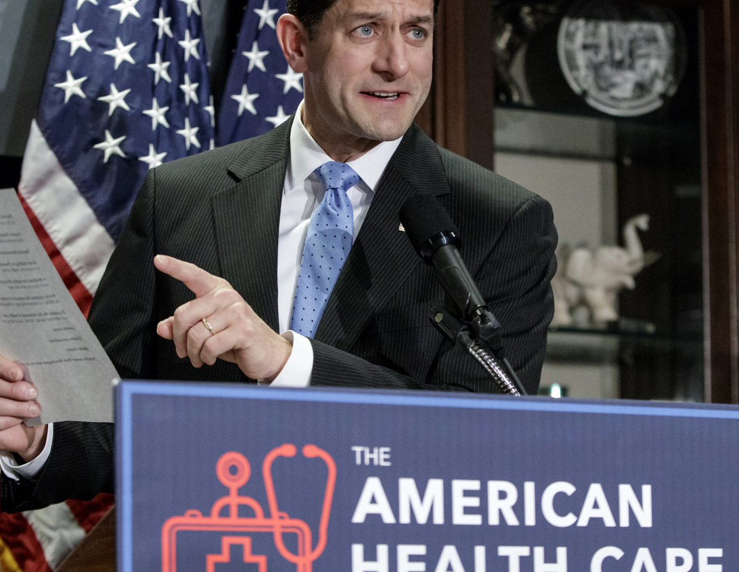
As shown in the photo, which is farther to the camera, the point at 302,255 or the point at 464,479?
the point at 302,255

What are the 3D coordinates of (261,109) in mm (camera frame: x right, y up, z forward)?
(-262, 428, 5258)

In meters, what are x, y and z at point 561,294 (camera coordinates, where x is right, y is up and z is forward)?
(0.53, -0.02, 6.02)

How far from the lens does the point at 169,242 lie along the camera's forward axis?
3439 mm

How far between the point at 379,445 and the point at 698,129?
4.74 m

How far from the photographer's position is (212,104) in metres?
5.43

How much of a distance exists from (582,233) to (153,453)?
4.67 metres

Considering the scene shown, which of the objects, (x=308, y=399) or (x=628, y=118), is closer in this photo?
(x=308, y=399)

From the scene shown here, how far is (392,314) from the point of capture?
10.4ft

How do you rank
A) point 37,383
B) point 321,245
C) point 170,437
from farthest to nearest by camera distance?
point 321,245, point 37,383, point 170,437

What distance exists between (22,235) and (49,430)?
0.69 meters

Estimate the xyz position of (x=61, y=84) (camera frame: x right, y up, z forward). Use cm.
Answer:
(-69, 45, 482)

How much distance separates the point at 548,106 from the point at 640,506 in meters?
4.34

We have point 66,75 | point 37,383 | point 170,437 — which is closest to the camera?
point 170,437

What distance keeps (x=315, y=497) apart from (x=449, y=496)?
128 mm

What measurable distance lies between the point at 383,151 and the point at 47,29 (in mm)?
1986

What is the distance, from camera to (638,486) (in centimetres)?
179

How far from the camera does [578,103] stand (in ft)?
20.2

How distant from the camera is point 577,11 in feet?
19.9

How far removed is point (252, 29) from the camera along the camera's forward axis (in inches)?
210

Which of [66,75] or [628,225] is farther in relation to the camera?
[628,225]

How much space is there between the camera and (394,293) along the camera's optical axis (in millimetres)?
3188

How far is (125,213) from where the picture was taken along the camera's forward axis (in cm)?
491
